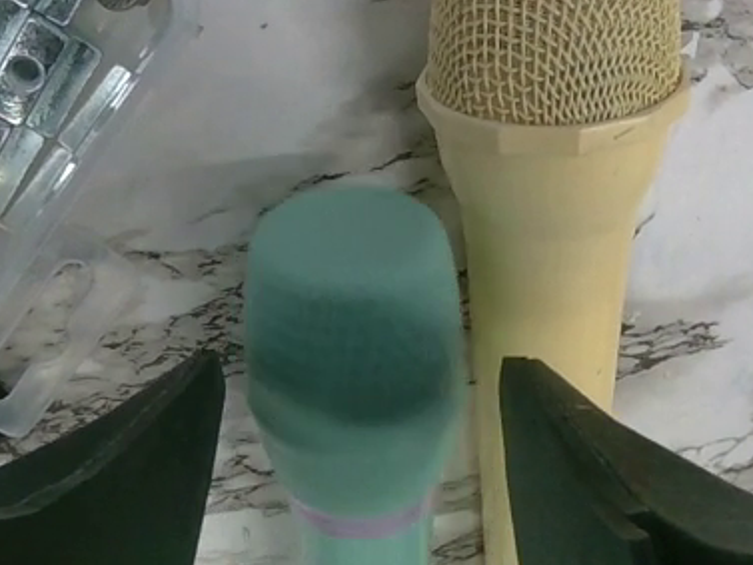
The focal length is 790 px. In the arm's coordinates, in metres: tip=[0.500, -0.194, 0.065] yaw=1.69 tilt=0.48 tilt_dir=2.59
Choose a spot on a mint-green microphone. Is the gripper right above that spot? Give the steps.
Mint-green microphone: pixel (352, 318)
Going straight down, the gripper lands at: (367, 375)
Offset right in the picture ≈ -0.003 m
Offset up in the picture ≈ 0.015 m
Picture right, in the arm's axes = (cos(yaw), sin(yaw)) = (cos(1.69), sin(1.69)) = (-0.119, 0.993)
Picture up, in the arm's axes = (-sin(yaw), cos(yaw)) = (-0.993, -0.119)
Move = offset right * picture right + offset up * picture up = -0.003 * (-0.119, 0.993) + 0.015 * (-0.993, -0.119) = (-0.015, -0.005) m
New position = tip + move = (0.500, -0.194) + (-0.015, -0.005) = (0.485, -0.199) m
Distance to move = sqrt((-0.015)^2 + (-0.005)^2) = 0.016 m
Lined up (within 0.02 m)? 0.016 < 0.02, so yes
